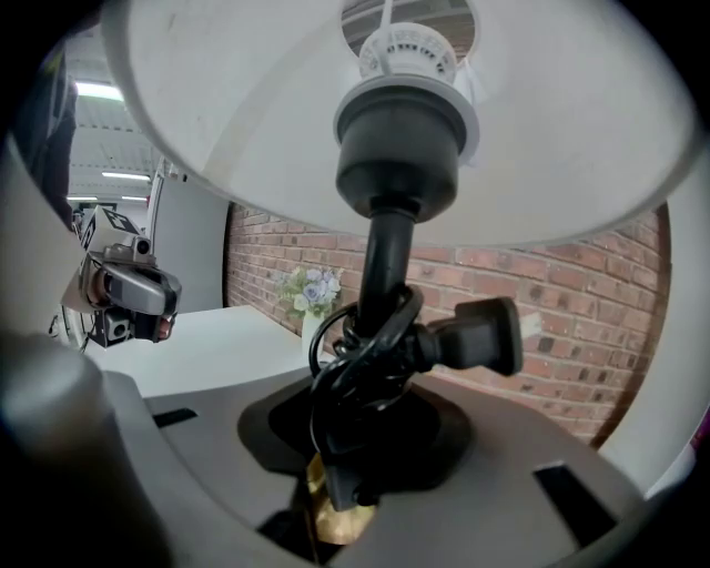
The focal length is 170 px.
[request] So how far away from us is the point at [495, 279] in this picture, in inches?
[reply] The depth is 13.4in.
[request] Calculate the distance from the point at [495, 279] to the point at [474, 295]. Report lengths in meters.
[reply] Around 0.066m, point to point.
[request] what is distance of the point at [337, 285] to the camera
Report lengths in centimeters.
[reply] The camera is 51.5cm from the point at [337, 285].
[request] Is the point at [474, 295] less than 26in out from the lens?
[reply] yes
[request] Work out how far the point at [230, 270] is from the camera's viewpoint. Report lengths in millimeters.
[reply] The point at [230, 270] sits about 1143mm away.
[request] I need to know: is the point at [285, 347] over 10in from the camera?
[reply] yes
